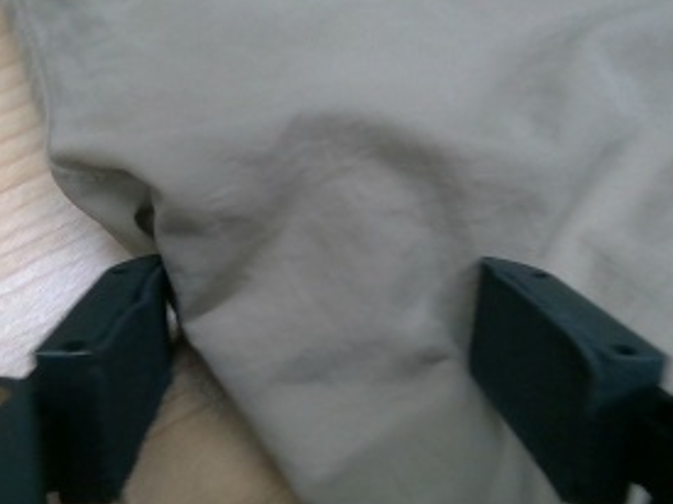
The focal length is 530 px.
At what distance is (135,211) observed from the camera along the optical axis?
0.091 meters

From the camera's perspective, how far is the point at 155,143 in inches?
3.56

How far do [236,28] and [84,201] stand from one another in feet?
0.156

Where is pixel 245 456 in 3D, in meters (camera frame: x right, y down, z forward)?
(-0.017, 0.038, 0.096)

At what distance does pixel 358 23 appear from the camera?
11.8cm

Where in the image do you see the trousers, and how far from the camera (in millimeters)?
(390,118), 101 millimeters

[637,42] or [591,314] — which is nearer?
[591,314]

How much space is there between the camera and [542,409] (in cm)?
7.8

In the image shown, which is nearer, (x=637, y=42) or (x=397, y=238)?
(x=397, y=238)

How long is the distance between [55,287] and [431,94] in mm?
87

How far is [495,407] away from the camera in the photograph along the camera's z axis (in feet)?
0.288

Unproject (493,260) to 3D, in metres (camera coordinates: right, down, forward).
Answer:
(0.027, 0.002, 0.095)

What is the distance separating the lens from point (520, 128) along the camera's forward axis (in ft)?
0.362

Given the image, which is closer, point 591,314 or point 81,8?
point 591,314

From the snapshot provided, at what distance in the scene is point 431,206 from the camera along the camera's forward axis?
0.101 meters

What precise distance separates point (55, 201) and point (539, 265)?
0.332 feet

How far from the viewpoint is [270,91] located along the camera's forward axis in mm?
101

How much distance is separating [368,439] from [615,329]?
3.9 centimetres
